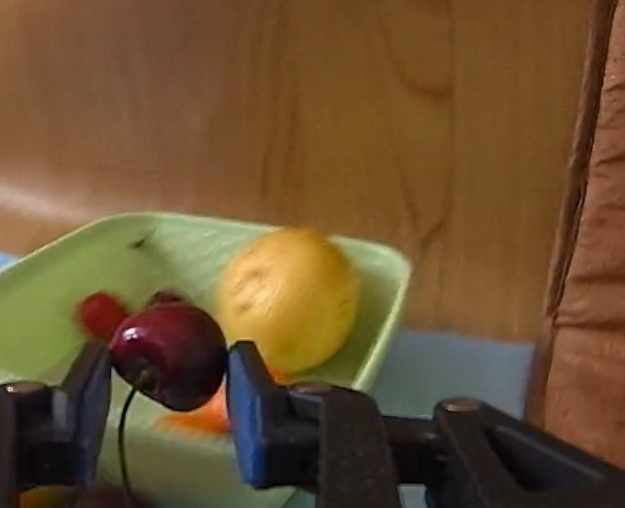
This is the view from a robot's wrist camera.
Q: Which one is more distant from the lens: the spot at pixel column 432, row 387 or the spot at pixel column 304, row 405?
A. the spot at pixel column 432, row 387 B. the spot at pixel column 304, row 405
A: A
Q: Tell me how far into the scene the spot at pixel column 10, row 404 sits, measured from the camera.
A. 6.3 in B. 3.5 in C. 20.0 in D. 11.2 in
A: B
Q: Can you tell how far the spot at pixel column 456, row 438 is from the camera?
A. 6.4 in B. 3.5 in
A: B
